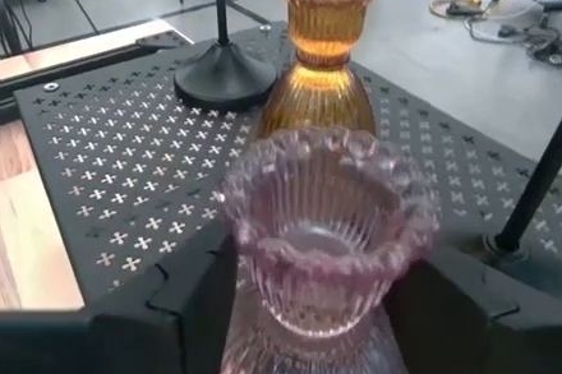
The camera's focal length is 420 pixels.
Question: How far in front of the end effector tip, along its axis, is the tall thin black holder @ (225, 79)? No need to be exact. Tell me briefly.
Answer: I'd say 16 centimeters.

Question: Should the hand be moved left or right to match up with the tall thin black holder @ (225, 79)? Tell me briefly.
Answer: Looks like left.

